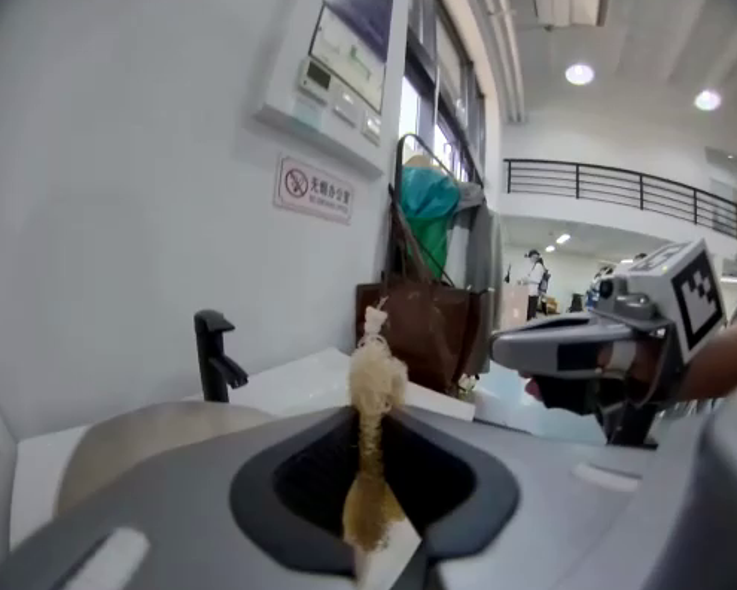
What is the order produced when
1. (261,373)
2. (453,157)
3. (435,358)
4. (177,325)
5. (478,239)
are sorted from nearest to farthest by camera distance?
(177,325), (261,373), (435,358), (478,239), (453,157)

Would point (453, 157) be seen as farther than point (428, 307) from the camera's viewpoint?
Yes

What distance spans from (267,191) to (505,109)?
6.040m

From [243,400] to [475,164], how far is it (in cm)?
388.6

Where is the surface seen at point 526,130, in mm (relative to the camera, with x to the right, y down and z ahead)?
(3569, -3702, 3838)

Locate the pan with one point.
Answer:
(157, 443)

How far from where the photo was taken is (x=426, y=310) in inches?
24.61

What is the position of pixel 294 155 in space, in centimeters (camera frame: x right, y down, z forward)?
(-16.8, -32.2, 45.4)

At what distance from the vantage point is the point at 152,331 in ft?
0.935

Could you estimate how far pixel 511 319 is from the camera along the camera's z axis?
317.4cm

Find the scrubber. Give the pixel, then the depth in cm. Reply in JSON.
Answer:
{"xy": [372, 380], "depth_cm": 10.8}

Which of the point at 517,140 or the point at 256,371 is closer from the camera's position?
the point at 256,371

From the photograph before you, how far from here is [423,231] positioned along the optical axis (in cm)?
83.1

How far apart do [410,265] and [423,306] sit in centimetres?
16.2

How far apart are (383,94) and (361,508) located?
91.6cm

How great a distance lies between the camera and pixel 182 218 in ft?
0.988

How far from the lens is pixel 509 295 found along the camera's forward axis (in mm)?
3193

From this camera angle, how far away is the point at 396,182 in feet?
2.345

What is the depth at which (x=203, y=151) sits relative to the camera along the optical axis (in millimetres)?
300
